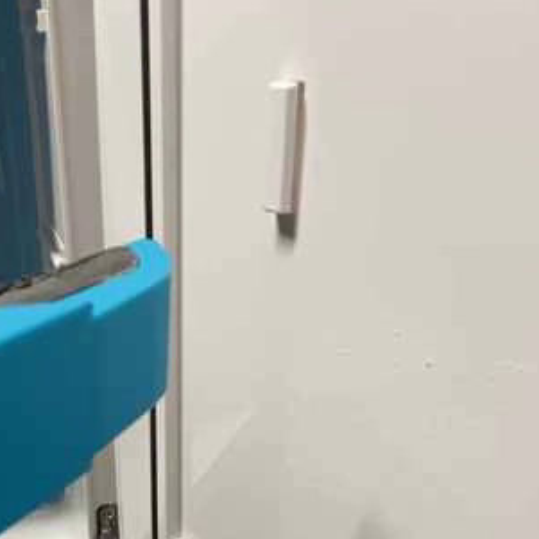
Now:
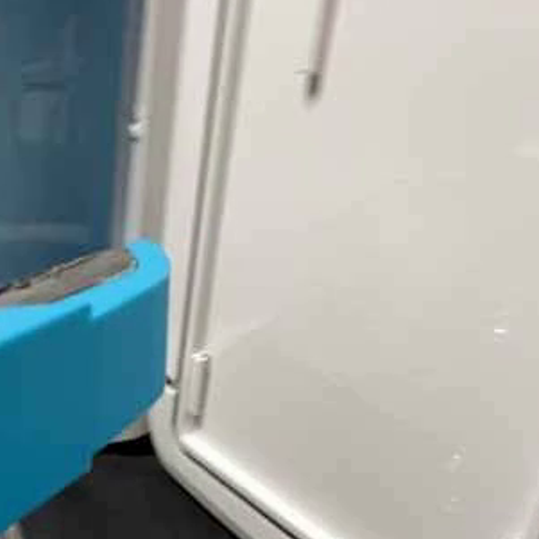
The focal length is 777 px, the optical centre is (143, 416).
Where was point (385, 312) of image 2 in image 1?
[431, 535]
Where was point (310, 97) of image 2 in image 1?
[283, 241]
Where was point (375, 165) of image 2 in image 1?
[390, 339]
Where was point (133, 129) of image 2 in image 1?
[56, 264]
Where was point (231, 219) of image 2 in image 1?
[196, 381]
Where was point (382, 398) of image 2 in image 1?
out of view
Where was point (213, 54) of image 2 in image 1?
[145, 177]
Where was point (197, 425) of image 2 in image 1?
out of view
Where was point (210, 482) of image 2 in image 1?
out of view
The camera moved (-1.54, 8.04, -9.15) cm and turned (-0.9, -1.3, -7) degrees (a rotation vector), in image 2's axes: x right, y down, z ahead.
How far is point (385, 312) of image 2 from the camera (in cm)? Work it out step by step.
In image 1: (431, 535)
Lens distortion: small
Corrected for the turn = (431, 535) rotated by (0.9, 1.3, 7) degrees = (434, 559)
Parallax in y = 559 - 312 = 247 px
Pixels from centre = 559 - 416 = 143 px
Depth = (focal length * move down - pixels from centre * move ahead) / parallax = (777 * 8.04 - 143 * (-9.15)) / 247 = (6247.08 - (-1308.45)) / 247 = 7555.53 / 247 = 30.6 cm
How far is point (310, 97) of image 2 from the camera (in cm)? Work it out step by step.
In image 1: (283, 241)
Lens distortion: small
Corrected for the turn = (283, 241) rotated by (0.9, 1.3, 7) degrees = (323, 247)
Parallax in y = 247 - 97 = 150 px
Pixels from centre = 247 - 416 = -169 px
Depth = (focal length * move down - pixels from centre * move ahead) / parallax = (777 * 8.04 - (-169) * (-9.15)) / 150 = (6247.08 - 1546.35) / 150 = 4700.73 / 150 = 31.3 cm
